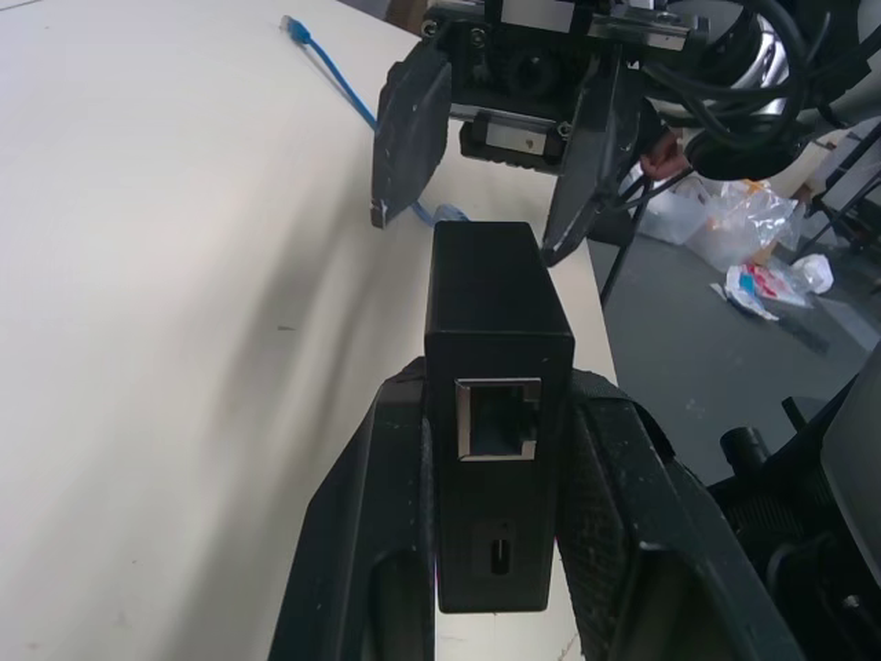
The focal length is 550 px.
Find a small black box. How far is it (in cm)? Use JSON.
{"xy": [500, 344], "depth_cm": 7.4}
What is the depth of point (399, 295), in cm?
27.6
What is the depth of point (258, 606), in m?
0.15
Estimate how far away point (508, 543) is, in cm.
8.5
